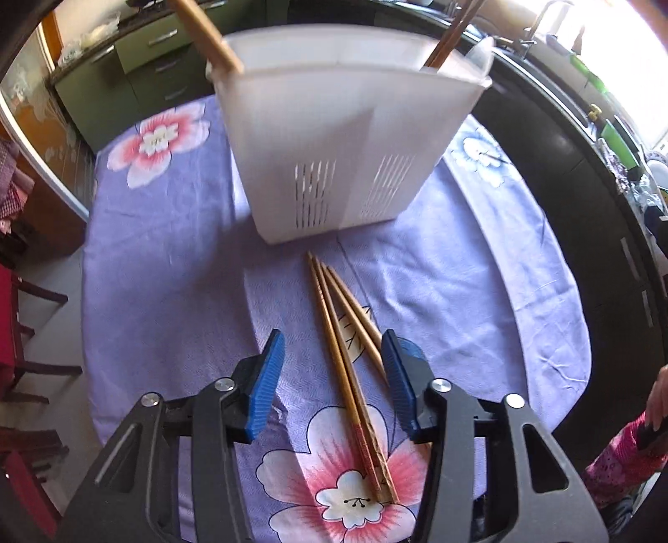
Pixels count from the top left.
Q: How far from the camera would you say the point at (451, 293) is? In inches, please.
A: Around 8.6 inches.
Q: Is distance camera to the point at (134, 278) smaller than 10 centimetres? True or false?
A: False.
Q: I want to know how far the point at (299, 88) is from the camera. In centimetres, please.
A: Around 8.2 centimetres.
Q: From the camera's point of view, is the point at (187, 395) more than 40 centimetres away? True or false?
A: False.
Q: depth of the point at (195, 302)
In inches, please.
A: Around 7.6 inches.
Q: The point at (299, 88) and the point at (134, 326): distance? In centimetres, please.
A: Around 22.5 centimetres.
